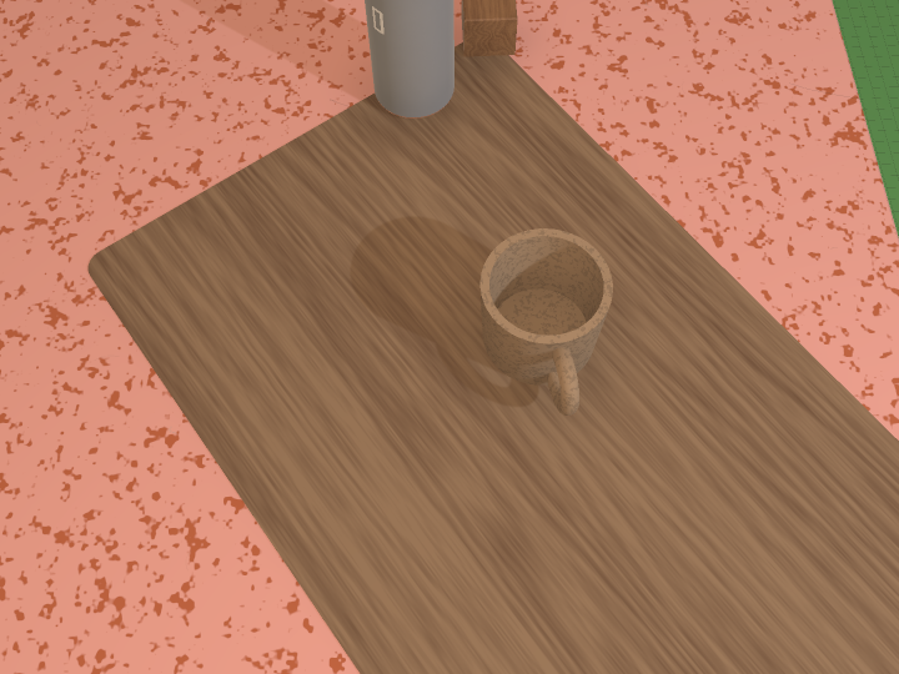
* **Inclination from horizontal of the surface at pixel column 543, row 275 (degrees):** 87
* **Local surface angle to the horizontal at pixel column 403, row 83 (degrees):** 90
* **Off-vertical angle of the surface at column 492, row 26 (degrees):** 1
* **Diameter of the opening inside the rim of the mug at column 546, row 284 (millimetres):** 61
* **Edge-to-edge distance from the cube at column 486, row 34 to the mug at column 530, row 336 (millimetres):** 178
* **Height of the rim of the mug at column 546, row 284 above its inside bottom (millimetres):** 54
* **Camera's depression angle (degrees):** 63
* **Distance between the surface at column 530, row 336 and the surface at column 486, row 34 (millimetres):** 246
